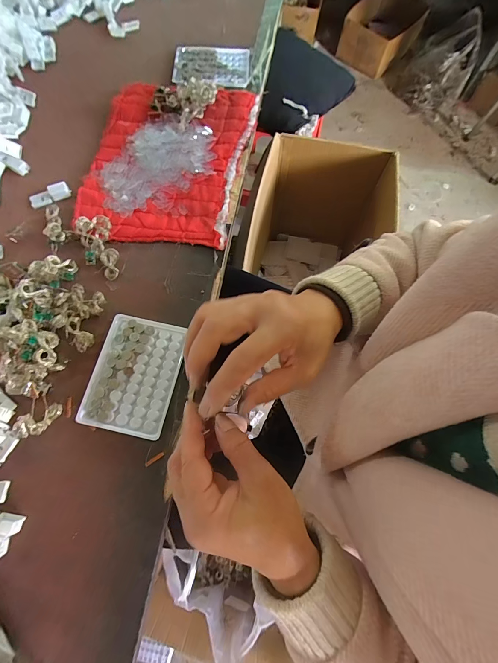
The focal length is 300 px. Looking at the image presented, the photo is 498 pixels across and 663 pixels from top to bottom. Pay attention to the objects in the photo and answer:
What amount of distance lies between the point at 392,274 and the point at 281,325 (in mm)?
172

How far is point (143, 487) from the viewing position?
317 millimetres

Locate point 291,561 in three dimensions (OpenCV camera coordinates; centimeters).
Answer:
(2.8, 15.5, 19.9)

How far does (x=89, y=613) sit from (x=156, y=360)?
0.814ft

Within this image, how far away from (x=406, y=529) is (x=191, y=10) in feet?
2.922

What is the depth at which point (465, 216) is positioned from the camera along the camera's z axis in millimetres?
1380

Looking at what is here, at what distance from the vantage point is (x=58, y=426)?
0.333 meters

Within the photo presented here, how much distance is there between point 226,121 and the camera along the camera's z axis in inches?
19.08

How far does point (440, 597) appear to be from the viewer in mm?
173

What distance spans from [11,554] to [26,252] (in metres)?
0.357

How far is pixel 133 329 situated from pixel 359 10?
226.7cm

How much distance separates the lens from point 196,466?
0.208m

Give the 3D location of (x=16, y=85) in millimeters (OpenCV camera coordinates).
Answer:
(-390, -412, 497)

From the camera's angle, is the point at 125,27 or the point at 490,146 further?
the point at 490,146

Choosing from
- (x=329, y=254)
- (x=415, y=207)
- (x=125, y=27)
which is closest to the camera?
(x=125, y=27)

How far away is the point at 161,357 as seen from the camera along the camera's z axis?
0.352 m

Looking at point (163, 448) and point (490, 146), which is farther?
point (490, 146)

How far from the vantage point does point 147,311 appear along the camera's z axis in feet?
1.249

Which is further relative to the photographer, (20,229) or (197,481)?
(20,229)

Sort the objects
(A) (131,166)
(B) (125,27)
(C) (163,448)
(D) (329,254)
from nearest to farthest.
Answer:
1. (C) (163,448)
2. (A) (131,166)
3. (B) (125,27)
4. (D) (329,254)

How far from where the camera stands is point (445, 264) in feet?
0.710

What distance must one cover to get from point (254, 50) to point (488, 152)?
4.911 ft

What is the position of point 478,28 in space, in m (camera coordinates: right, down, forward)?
(1.060, -1.399, 1.367)
